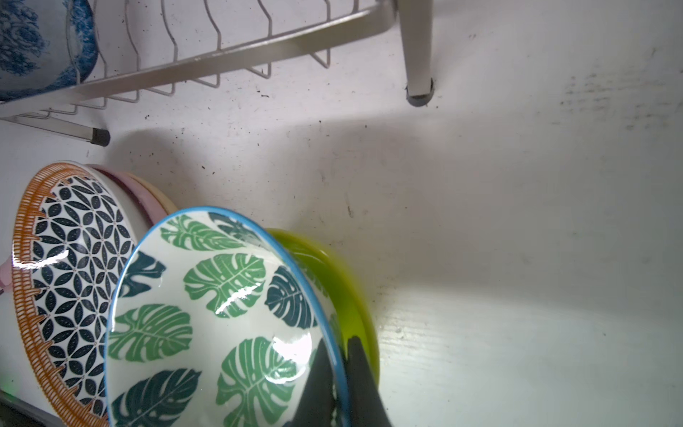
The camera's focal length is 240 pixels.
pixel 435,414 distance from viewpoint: 15.0 cm
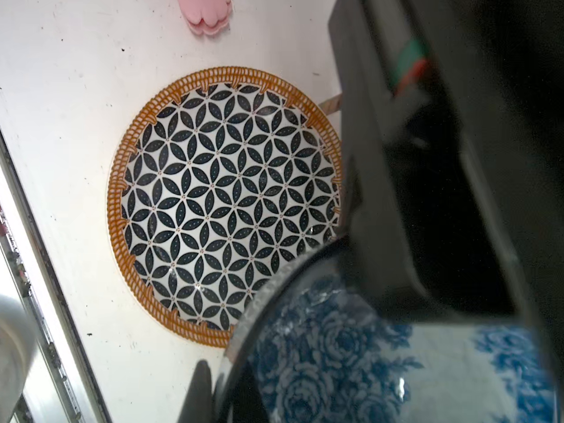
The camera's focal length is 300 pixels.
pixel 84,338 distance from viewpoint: 21.5 cm
